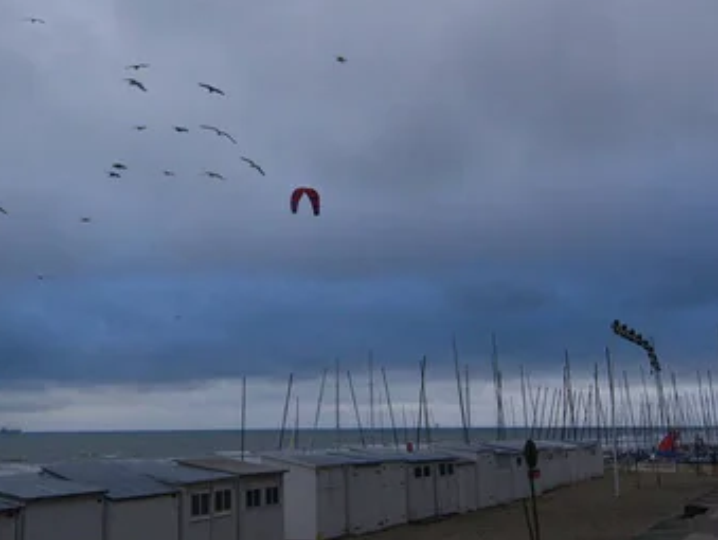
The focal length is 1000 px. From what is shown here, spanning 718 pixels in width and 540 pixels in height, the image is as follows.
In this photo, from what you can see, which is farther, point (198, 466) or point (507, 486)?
point (507, 486)

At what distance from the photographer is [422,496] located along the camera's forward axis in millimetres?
40995

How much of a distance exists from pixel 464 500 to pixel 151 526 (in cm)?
2537

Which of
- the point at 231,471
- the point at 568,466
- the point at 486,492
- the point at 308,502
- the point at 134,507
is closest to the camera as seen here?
the point at 134,507

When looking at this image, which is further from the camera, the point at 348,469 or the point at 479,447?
the point at 479,447

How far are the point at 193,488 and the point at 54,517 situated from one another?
515cm

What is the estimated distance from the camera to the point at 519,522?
4088cm

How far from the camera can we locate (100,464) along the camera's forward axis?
24003 millimetres

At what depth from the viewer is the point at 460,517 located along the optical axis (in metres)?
43.0

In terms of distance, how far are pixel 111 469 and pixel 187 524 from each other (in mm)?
2219

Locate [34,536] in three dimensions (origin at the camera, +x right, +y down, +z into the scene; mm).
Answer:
(-6062, 5008, 18547)

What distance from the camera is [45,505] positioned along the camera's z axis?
62.1ft

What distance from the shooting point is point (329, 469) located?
33672 mm

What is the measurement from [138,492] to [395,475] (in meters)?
18.3

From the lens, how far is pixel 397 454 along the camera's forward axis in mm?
41387

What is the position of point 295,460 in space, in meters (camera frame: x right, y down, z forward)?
(-2.17, 6.39, 33.92)

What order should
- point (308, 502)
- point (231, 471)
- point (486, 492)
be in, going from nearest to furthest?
1. point (231, 471)
2. point (308, 502)
3. point (486, 492)

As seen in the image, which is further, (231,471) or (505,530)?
(505,530)

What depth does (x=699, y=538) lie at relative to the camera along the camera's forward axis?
2848 centimetres

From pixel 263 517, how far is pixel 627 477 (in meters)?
50.8

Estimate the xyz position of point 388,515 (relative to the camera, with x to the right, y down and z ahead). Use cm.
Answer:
(102, 903, 3779)

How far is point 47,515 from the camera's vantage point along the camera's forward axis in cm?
1893

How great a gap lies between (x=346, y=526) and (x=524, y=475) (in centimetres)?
2074
